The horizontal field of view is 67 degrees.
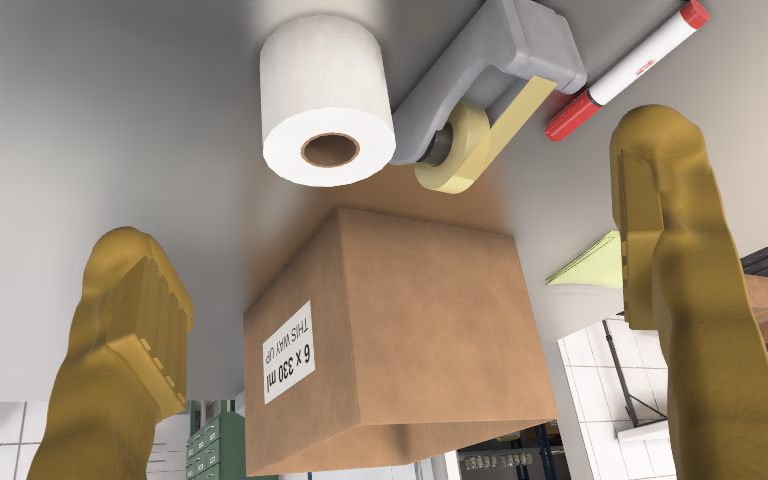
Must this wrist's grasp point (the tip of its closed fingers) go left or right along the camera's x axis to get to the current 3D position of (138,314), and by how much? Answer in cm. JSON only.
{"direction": "left", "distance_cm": 4.6}

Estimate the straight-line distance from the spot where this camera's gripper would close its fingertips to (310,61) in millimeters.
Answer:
223

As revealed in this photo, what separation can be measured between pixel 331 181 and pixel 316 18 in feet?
0.327

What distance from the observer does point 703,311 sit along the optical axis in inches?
3.09

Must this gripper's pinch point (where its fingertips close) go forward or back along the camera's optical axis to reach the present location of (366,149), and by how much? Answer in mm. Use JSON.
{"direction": "forward", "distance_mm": 220}

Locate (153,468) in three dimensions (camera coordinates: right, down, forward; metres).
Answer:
(-1.695, 1.681, 4.302)

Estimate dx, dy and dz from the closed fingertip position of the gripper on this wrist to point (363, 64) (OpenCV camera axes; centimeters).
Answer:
(-1.2, -9.8, 20.6)

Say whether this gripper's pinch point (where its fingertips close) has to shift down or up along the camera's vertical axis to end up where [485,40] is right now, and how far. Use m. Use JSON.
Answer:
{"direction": "up", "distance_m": 0.114}

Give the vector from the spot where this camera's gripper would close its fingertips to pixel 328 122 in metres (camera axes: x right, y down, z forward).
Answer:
(-0.031, -0.061, 0.193)

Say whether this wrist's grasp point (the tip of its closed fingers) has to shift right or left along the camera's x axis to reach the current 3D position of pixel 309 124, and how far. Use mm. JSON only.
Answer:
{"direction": "left", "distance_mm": 41}

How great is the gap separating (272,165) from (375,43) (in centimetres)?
10.0

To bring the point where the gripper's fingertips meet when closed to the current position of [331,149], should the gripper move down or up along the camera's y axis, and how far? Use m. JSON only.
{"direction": "up", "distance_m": 0.053}

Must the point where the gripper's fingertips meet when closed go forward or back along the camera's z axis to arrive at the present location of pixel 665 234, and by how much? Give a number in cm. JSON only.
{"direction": "back", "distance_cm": 4.5}

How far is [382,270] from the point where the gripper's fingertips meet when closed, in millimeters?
405

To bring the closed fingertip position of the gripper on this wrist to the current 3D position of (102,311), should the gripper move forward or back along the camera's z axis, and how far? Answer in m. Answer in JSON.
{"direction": "back", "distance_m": 0.022}

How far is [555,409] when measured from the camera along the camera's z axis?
0.567 meters

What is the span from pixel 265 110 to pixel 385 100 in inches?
2.79

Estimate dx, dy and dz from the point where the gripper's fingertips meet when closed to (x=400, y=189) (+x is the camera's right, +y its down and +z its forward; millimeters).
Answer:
(16, -42, 401)

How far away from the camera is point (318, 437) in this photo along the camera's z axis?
52.0cm

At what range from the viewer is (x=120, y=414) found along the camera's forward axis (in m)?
0.098
